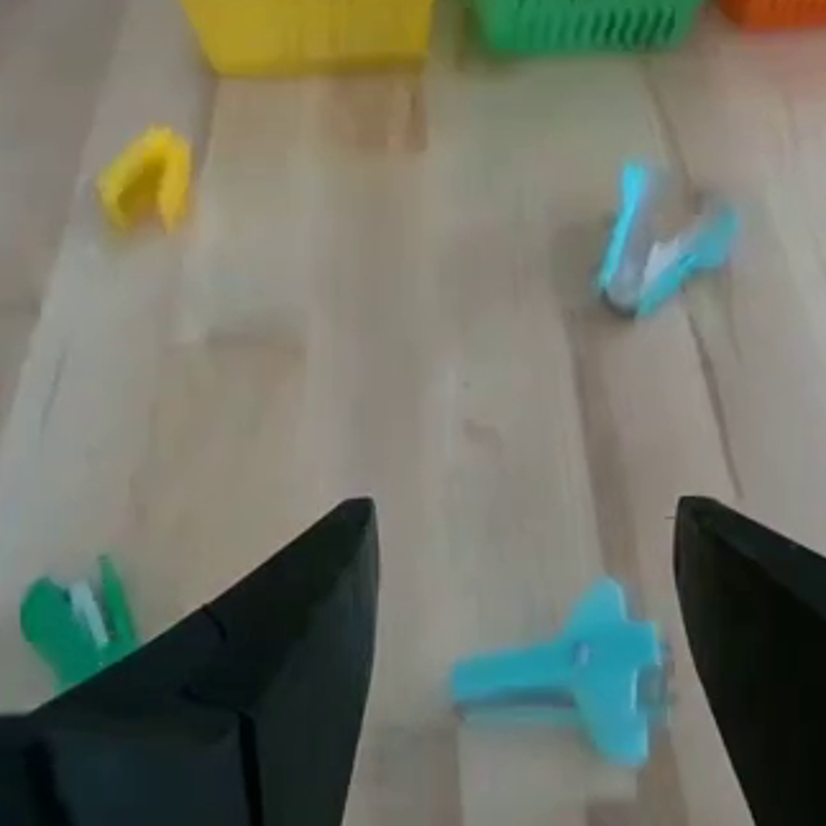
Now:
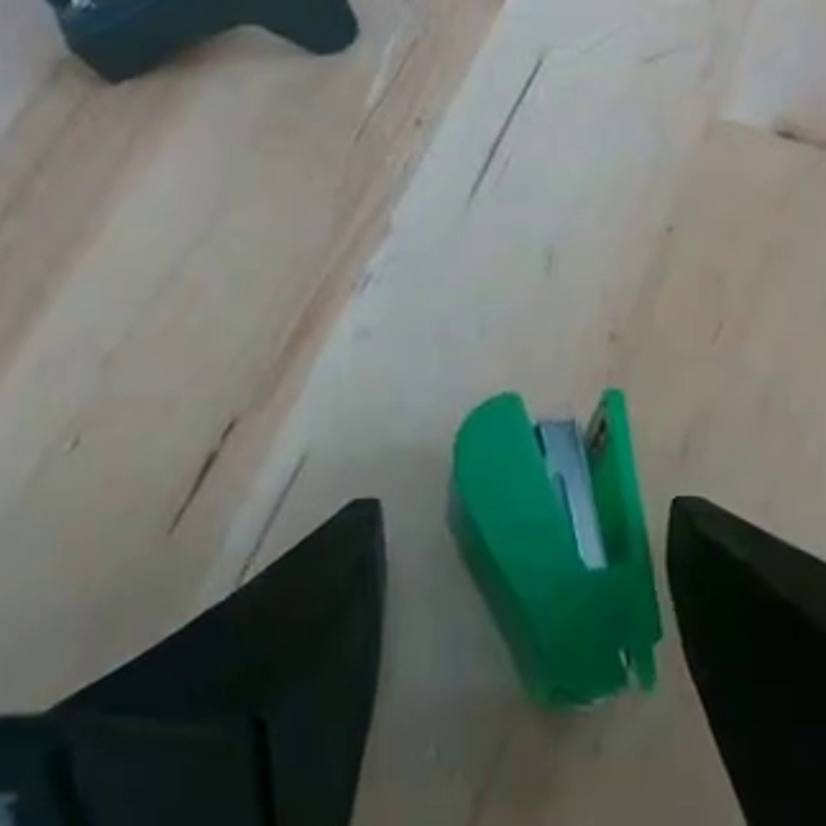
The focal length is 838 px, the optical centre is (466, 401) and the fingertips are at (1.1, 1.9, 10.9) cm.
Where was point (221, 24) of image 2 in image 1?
out of view
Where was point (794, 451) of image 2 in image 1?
[239, 522]
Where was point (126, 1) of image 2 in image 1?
out of view
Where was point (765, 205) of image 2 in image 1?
[205, 384]
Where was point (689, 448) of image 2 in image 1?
[184, 542]
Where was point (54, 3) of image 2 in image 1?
out of view
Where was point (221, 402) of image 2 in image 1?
out of view
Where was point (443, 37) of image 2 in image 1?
[5, 347]
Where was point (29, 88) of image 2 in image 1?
out of view
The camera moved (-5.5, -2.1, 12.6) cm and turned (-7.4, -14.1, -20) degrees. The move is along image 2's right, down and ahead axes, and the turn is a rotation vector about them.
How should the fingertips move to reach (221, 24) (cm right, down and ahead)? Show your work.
In image 1: out of view, so can't triangulate
Estimated depth ~ 14.7 cm
Right of the camera = (x - centre x) * depth / focal length = (221 - 466) * 14.7 / 838 = -4.3 cm
Down from the camera = (y - centre y) * depth / focal length = (24 - 401) * 14.7 / 838 = -6.6 cm
From the fingertips = (right, down, depth) - fingertips = (-4.3, -6.6, 14.7) - (1.1, 1.9, 10.9) = (-5.4, -8.5, 3.8) cm
Between the fingers? no
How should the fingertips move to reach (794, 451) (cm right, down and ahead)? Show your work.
In image 1: (239, 522)
Lens distortion: small
With the camera's turn undone = (239, 522) rotated by (7.4, 14.1, 20) degrees = (440, 366)
Parallax in x = 440 - 794 = -354 px
Pixels from centre = 440 - 466 = -26 px
Depth = (focal length * move right - pixels from centre * move ahead) / parallax = (838 * (-5.5) - (-26) * 12.6) / (-354) = (-4609 - (-327.6)) / (-354) = -4281.4 / (-354) = 12.1 cm
Right of the camera = (x - centre x) * depth / focal length = (794 - 466) * 12.1 / 838 = 4.7 cm
Down from the camera = (y - centre y) * depth / focal length = (451 - 401) * 12.1 / 838 = 0.7 cm
From the fingertips = (right, down, depth) - fingertips = (4.7, 0.7, 12.1) - (1.1, 1.9, 10.9) = (3.6, -1.2, 1.2) cm
Between the fingers? no
